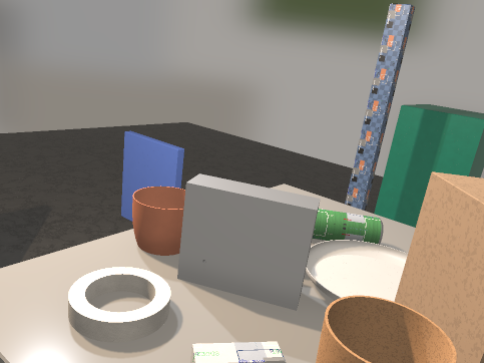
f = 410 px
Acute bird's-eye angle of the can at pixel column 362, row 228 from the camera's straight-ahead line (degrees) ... 88°
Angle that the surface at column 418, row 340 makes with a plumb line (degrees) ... 2°
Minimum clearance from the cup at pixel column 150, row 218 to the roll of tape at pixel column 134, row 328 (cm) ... 7.7 centimetres
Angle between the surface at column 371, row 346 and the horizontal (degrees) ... 88°
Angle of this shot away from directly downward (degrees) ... 73°
